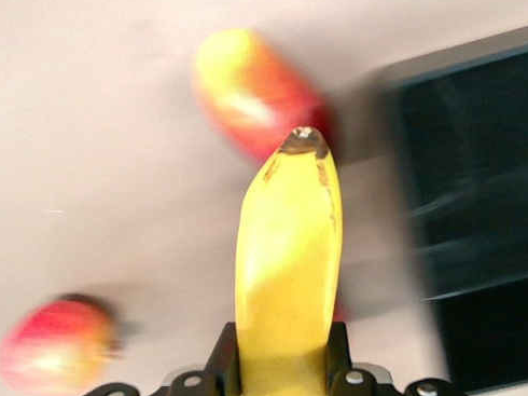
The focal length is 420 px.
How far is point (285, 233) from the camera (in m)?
0.134
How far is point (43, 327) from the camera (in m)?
0.339
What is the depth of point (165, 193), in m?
0.343
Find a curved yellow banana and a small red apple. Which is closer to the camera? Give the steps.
Curved yellow banana: at (290, 229), depth: about 13.3 cm
Small red apple: at (55, 353), depth: about 33.3 cm
Depths: 13.3 < 33.3
Answer: curved yellow banana
